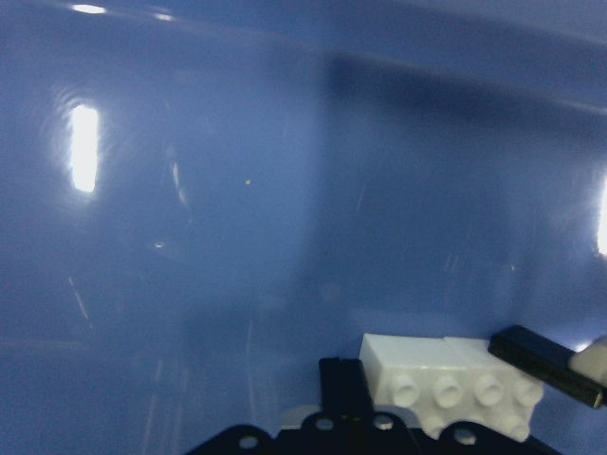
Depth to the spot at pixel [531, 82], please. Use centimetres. 14.3
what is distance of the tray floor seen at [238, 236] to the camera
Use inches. 5.6
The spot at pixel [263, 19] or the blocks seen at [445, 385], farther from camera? blocks seen at [445, 385]
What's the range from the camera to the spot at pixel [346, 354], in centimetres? 16.2
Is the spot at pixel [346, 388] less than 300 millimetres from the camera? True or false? true
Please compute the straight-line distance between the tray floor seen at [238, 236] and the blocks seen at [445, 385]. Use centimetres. 8.3
